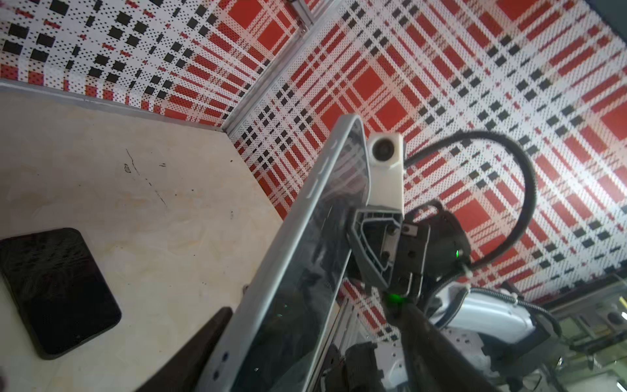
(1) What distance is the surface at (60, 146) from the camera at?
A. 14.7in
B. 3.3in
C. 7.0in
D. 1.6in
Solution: A
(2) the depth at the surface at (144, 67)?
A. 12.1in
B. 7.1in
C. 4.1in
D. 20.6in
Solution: D
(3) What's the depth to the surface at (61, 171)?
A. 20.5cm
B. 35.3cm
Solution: B
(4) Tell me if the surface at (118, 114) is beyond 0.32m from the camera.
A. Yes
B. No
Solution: A
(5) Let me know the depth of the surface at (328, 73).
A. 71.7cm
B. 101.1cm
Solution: A
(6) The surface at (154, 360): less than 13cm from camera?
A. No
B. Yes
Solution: A
